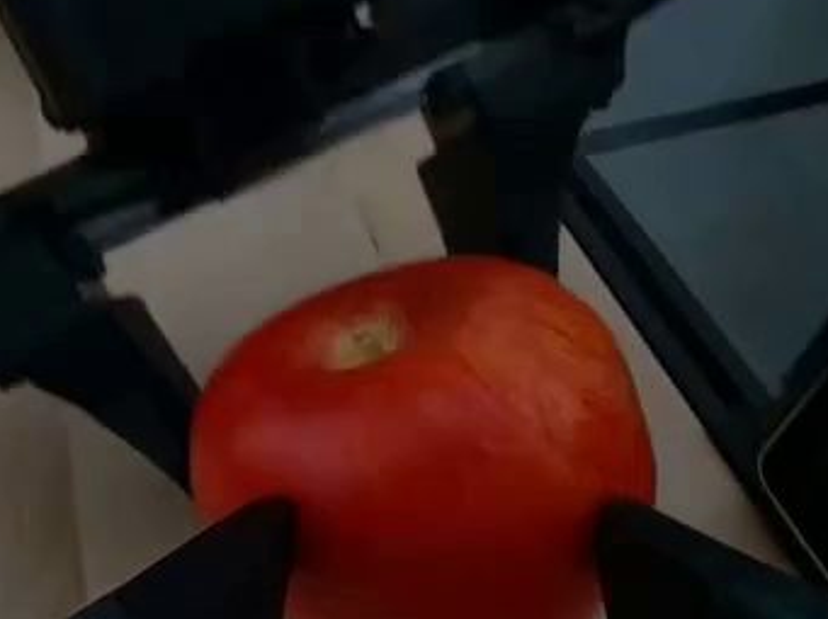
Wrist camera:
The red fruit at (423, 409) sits 21 millimetres from the gripper's fingertips.
